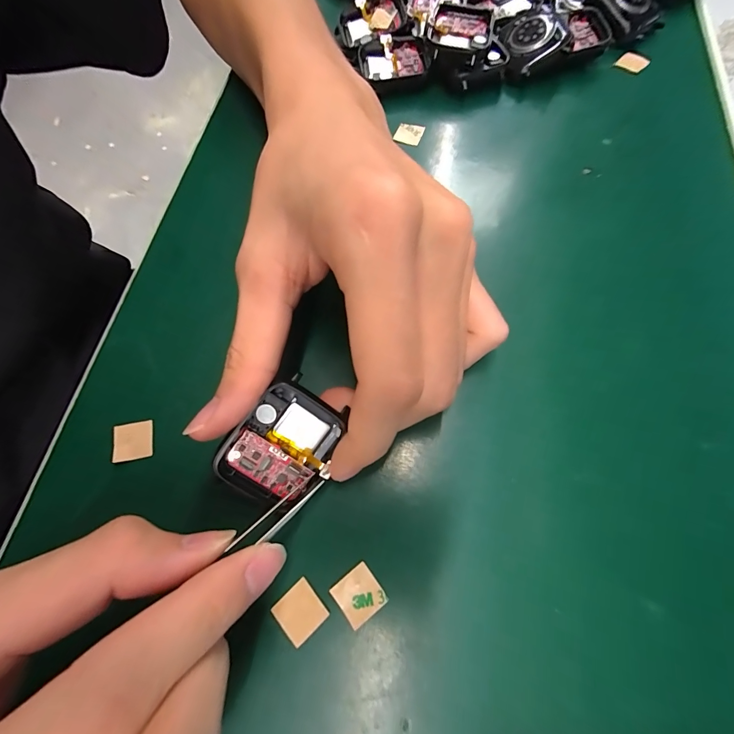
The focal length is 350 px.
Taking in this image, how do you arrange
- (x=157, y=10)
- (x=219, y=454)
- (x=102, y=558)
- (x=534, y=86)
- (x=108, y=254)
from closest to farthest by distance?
(x=102, y=558) → (x=219, y=454) → (x=534, y=86) → (x=157, y=10) → (x=108, y=254)

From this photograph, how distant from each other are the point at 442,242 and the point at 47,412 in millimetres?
335

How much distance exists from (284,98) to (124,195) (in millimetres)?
1399

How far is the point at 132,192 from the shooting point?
3.911 ft

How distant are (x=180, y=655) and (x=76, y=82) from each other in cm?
199.7

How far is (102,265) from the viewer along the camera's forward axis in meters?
0.353

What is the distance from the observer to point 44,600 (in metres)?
0.087

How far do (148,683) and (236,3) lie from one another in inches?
10.33

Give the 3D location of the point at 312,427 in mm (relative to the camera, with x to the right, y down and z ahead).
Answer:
(-20, 22, 129)

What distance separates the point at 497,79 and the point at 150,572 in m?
0.287

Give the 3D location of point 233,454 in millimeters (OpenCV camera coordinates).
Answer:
(-48, 32, 125)

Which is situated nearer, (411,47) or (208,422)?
(208,422)

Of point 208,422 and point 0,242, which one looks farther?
point 0,242

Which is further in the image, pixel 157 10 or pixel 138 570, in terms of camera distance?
pixel 157 10

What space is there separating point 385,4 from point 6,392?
0.382 meters

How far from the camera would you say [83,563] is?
0.302 feet

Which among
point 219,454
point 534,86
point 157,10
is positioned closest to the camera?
point 219,454

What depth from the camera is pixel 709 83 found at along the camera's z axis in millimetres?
200

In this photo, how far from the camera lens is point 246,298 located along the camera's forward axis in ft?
0.396

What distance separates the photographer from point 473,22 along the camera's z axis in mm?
204

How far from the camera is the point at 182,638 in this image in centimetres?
8.4

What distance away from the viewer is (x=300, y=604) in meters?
0.123

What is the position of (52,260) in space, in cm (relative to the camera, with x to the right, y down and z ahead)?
(-23.3, -7.9, 25.8)
